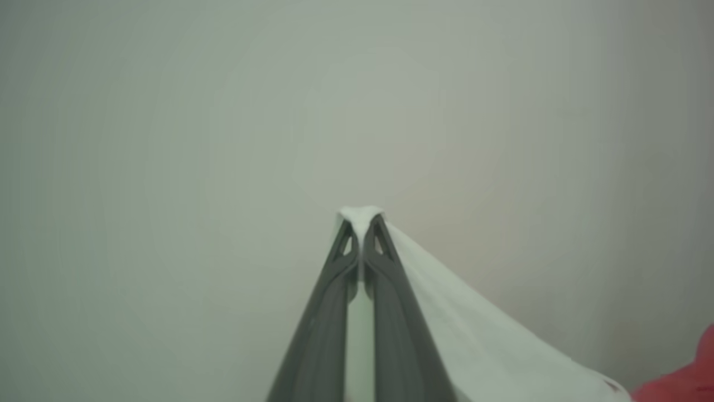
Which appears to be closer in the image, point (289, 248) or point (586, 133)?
point (289, 248)

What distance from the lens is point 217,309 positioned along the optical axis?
334 millimetres

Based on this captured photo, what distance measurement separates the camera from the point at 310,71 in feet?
1.191

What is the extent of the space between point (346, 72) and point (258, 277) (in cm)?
30.3

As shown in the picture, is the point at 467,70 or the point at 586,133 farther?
the point at 586,133

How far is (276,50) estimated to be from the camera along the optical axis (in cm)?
34.7

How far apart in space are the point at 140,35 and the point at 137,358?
0.383 m

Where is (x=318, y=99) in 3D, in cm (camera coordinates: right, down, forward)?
(-5.3, -15.8, 37.0)

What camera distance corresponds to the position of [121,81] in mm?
300

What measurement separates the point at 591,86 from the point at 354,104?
1.463 feet

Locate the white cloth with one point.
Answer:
[473, 335]

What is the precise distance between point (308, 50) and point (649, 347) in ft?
3.293

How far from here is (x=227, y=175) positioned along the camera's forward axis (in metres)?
0.347

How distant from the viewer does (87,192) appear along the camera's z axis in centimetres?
29.8

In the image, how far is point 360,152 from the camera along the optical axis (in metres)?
0.394

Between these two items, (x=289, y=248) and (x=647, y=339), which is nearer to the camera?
(x=289, y=248)

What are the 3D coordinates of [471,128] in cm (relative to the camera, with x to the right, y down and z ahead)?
(19.0, -14.1, 44.1)

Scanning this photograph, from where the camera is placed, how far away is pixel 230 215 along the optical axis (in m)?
0.343
